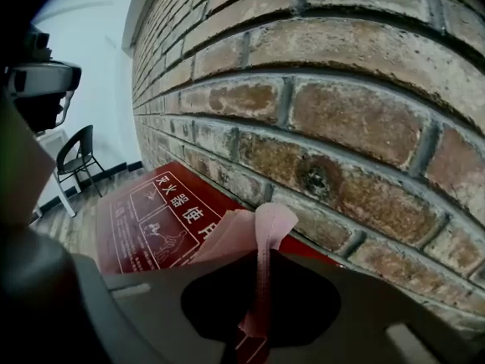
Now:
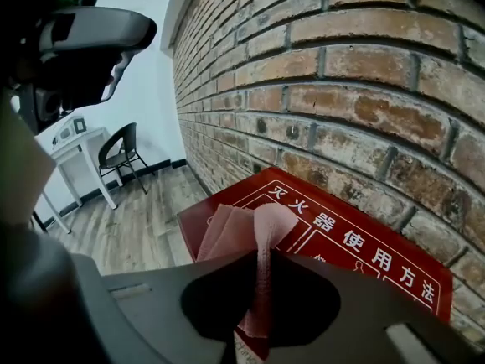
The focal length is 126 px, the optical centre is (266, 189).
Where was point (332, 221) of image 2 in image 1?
[186, 199]
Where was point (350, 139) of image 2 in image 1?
[210, 129]
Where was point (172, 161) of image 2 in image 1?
[128, 164]
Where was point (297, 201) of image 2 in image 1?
[170, 186]
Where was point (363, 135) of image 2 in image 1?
[216, 123]
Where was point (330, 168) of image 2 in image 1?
[207, 157]
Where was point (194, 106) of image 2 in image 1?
[142, 109]
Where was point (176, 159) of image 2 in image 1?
[132, 162]
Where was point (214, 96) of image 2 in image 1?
[150, 100]
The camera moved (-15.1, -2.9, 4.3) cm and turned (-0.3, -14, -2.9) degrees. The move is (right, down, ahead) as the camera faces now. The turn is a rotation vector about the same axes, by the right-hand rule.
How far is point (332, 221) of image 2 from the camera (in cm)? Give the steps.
In image 1: (186, 199)
Lens distortion: too large to triangulate
Depth ≈ 14.0 cm
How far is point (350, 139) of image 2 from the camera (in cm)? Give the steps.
In image 1: (210, 129)
Lens distortion: too large to triangulate
Depth ≈ 14.7 cm
